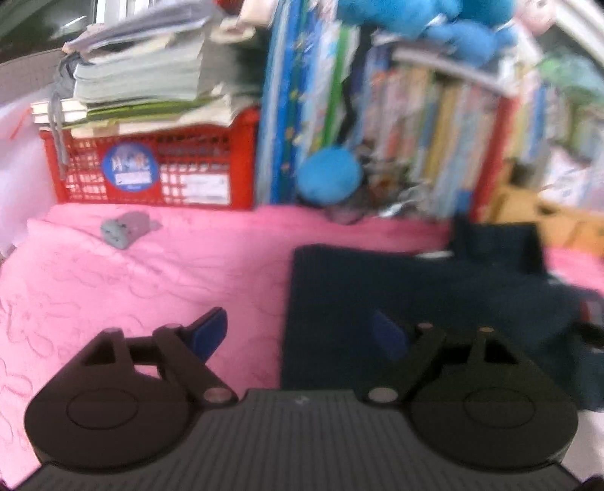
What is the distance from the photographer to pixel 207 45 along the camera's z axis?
0.753ft

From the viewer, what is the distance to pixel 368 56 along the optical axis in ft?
0.961

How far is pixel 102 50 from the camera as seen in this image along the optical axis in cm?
22.5

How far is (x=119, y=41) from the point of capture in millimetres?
218

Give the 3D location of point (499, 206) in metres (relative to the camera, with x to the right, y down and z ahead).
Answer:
(0.319, -0.063, 0.372)

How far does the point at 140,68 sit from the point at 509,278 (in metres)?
0.453

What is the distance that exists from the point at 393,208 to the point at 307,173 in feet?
0.446

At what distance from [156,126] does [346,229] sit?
0.823 ft

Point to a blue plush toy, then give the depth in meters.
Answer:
(433,22), 0.268 meters

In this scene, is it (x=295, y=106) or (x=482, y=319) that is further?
(x=295, y=106)

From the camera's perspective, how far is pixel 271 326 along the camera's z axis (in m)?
0.227

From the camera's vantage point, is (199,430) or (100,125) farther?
(100,125)

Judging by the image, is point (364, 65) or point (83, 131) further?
point (364, 65)

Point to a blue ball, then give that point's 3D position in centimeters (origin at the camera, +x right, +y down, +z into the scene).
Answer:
[328,175], at (3.2, -8.3, 32.8)

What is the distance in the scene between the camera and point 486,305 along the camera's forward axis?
21.4 centimetres

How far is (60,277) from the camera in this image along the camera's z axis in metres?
0.234

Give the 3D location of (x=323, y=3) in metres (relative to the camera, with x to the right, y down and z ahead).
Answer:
(0.025, -0.281, 0.239)

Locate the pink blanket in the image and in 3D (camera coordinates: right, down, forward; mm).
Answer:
(150, 272), at (-155, 28, 263)

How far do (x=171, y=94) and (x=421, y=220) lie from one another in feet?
1.175

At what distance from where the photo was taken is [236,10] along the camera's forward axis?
23.8cm
